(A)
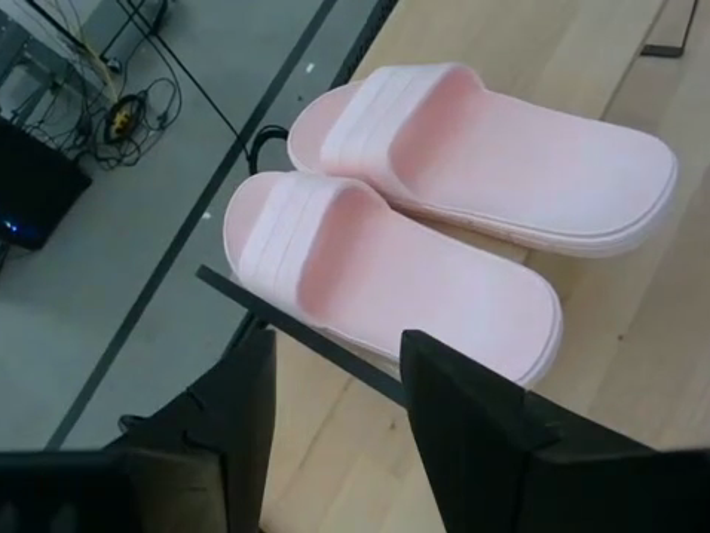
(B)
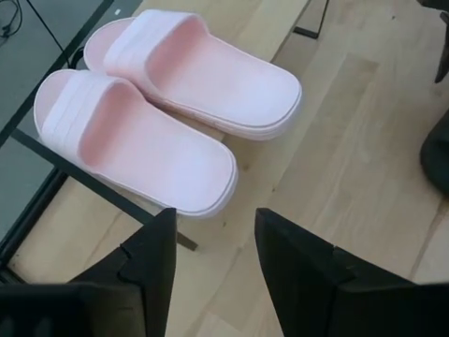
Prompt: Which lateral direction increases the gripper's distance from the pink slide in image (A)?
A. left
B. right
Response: A. left

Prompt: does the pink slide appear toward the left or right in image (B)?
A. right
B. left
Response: B. left

